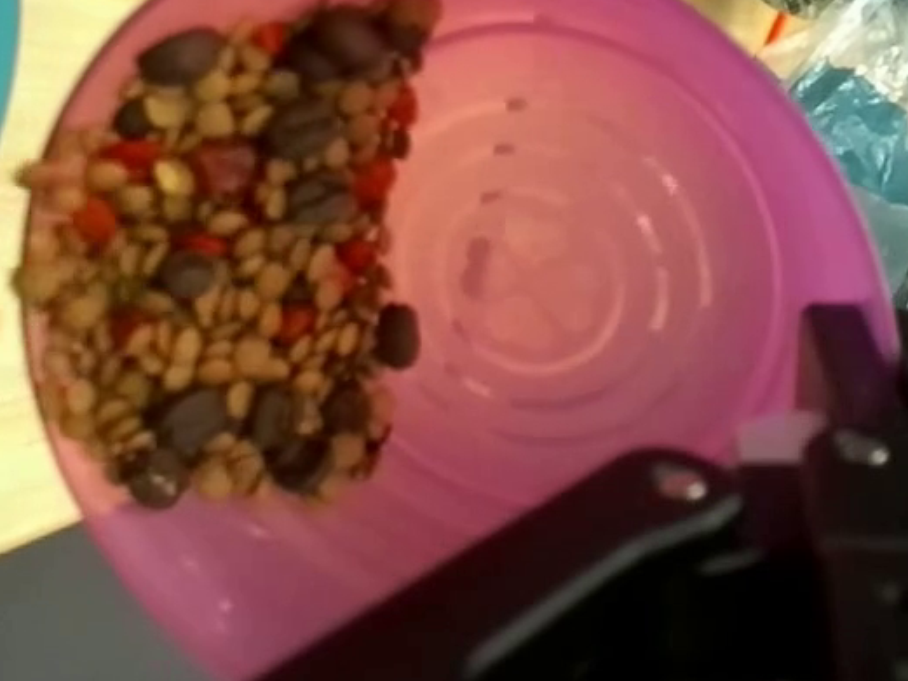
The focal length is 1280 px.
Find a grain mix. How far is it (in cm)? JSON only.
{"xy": [230, 328], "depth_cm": 17.9}
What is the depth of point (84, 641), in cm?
36.9
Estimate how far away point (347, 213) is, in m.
0.18
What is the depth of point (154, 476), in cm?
17.6
